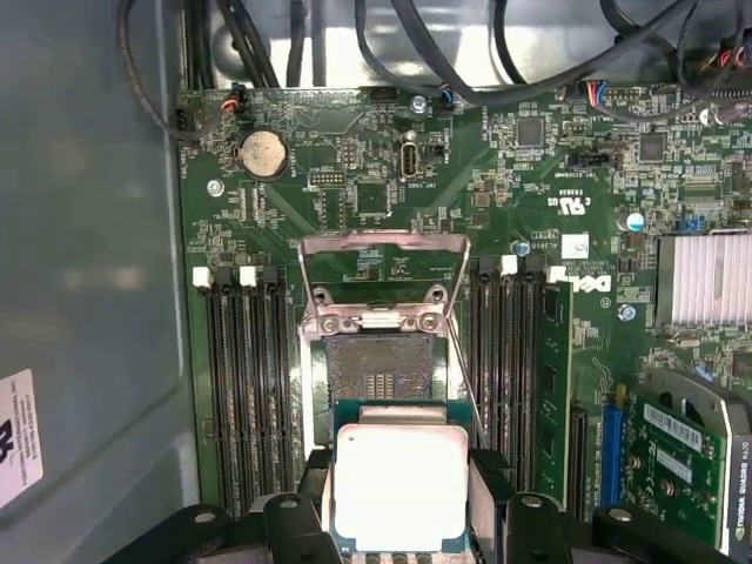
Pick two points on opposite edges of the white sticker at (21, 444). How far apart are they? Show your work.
Real size ~ 3.1 cm
Opposite edges: (21, 371), (21, 492)
Size in pixels = 492 - 371 = 121 px
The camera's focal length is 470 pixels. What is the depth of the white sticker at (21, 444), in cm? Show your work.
Distance from the camera = focal length * real size / size in pixels = 470 * 3.1 / 121 = 12.0 cm
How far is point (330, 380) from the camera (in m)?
0.224
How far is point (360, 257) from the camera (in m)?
0.222
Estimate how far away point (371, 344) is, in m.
0.222
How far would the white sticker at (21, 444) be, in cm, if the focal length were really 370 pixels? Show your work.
Distance from the camera = focal length * real size / size in pixels = 370 * 3.1 / 121 = 9.5 cm
